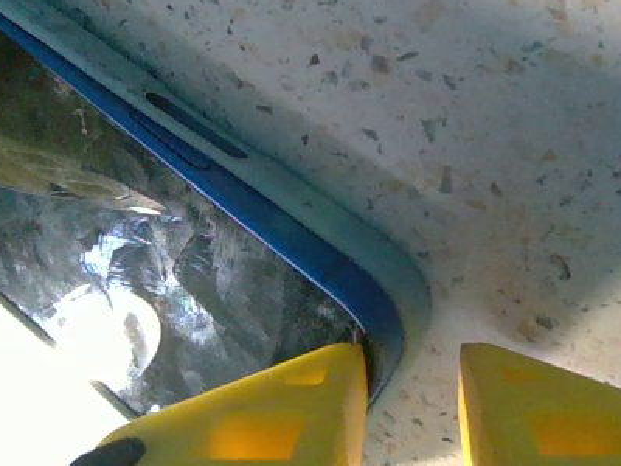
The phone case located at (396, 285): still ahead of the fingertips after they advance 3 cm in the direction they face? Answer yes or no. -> no
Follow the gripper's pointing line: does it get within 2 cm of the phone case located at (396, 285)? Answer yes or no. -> yes
